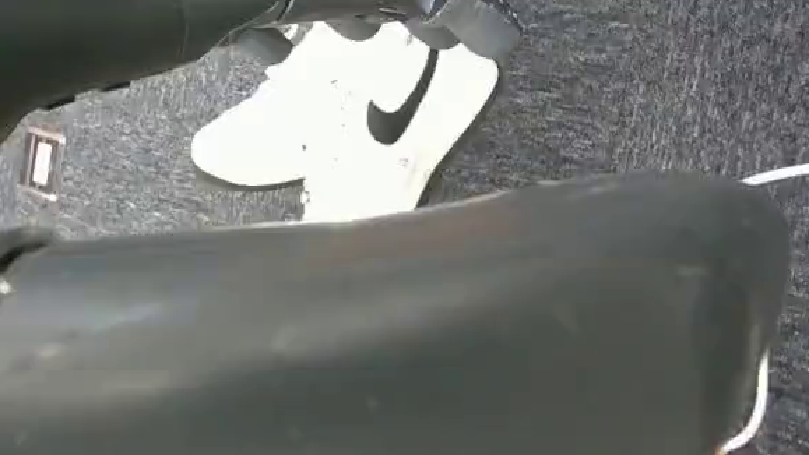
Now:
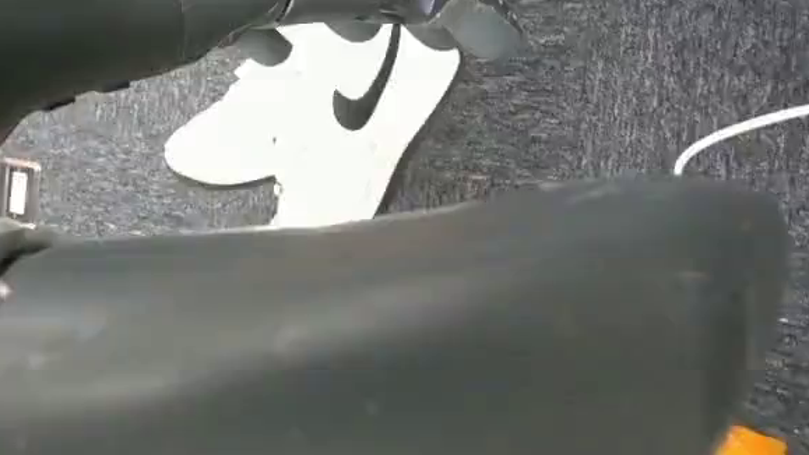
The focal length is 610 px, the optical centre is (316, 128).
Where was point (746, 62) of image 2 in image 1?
[799, 99]
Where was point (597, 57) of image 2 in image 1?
[638, 81]
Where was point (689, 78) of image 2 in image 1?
[735, 111]
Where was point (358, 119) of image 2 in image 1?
[392, 133]
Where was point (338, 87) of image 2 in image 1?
[374, 98]
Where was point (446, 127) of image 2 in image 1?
[475, 139]
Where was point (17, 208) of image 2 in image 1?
[40, 179]
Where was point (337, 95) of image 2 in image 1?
[372, 107]
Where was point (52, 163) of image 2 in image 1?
[77, 138]
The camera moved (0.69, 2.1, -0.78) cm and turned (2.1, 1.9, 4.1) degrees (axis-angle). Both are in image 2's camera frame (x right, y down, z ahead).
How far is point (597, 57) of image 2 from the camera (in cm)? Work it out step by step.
Match in image 1: (638, 81)
Lens distortion: small
Without the rotation = (638, 81) rotated by (-2.1, -1.9, -4.1) degrees = (608, 82)
Parallax in y = 82 − 57 = 25 px
Pixels from centre = 82 − 128 = -46 px
Depth = (focal length × move down − pixels from centre × move ahead) / parallax = (610 × 2.1 − (-46) × (-0.78)) / 25 = (1281 − 35.88) / 25 = 1245.12 / 25 = 49.8 cm
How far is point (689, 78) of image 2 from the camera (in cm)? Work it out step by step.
Match in image 1: (735, 111)
Lens distortion: small
Without the rotation = (735, 111) rotated by (-2.1, -1.9, -4.1) degrees = (704, 105)
Parallax in y = 105 − 78 = 27 px
Pixels from centre = 105 − 128 = -23 px
Depth = (focal length × move down − pixels from centre × move ahead) / parallax = (610 × 2.1 − (-23) × (-0.78)) / 27 = (1281 − 17.94) / 27 = 1263.06 / 27 = 46.8 cm
